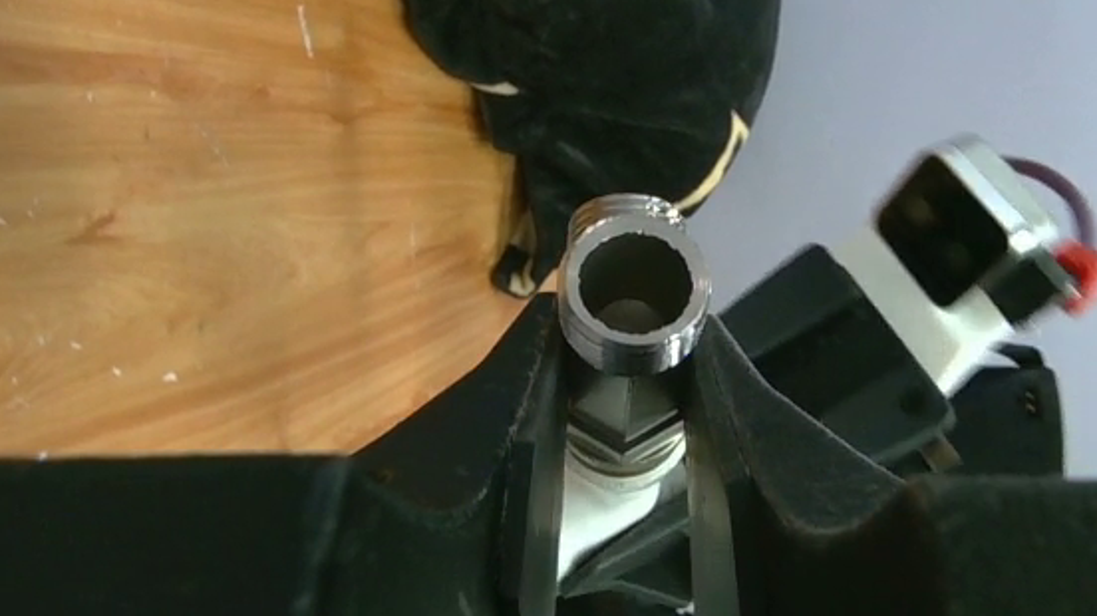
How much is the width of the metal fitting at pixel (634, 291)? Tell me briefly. 22 mm
